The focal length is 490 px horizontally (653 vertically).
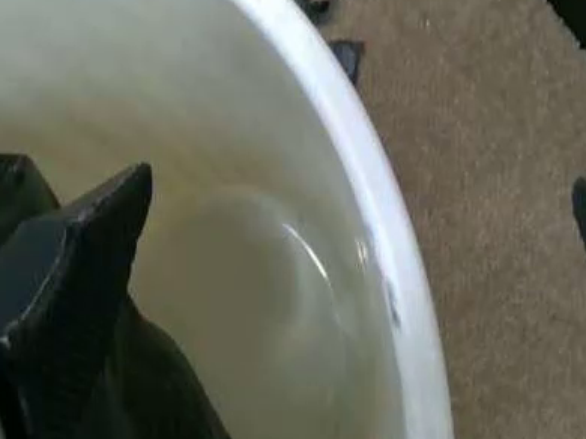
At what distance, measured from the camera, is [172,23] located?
16.3cm

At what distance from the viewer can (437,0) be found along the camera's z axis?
0.40 meters

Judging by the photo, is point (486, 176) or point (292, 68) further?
point (486, 176)

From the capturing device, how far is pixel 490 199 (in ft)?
1.24

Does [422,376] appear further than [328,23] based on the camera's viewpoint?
No

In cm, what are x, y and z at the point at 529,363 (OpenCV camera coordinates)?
(17.5, 7.9, 36.1)

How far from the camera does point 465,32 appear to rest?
1.282 ft

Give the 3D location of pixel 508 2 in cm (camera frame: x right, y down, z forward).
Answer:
(17.6, -13.3, 38.6)

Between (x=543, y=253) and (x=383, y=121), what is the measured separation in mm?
143

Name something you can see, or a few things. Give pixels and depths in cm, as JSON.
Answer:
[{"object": "bin", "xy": [322, 112], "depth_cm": 12.3}]

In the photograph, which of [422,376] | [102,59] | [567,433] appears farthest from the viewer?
[567,433]

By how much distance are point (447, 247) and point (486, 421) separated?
0.10 m

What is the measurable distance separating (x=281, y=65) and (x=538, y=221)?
30.6cm

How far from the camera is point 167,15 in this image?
16.1 centimetres

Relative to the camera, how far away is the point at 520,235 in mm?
371

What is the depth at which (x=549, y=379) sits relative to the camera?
0.36 metres

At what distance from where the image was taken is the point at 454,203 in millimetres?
381

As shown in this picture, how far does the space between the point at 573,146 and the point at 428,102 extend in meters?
0.11
